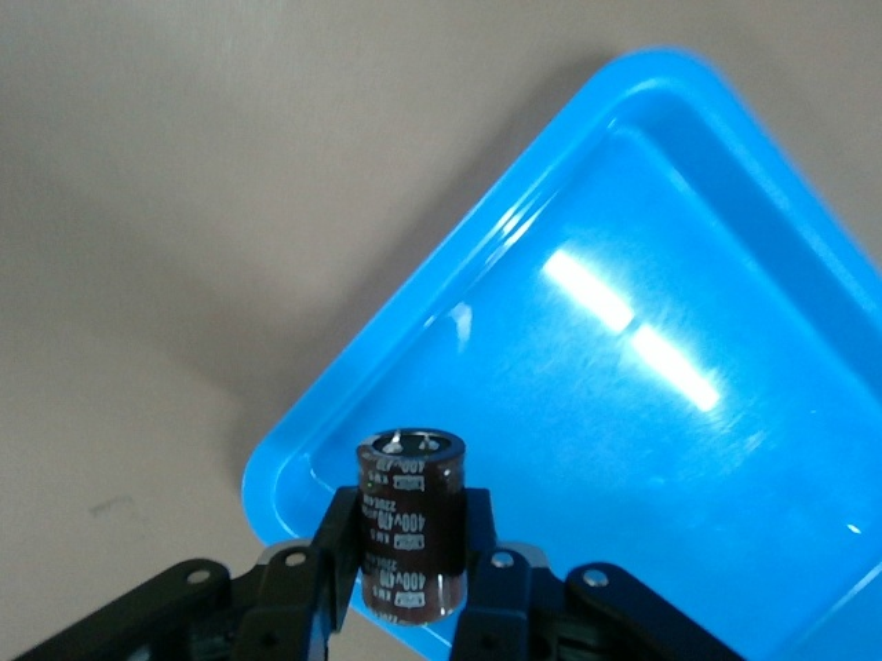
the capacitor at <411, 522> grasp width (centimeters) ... 2.7
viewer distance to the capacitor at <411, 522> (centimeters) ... 13.2
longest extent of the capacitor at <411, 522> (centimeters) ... 5.1
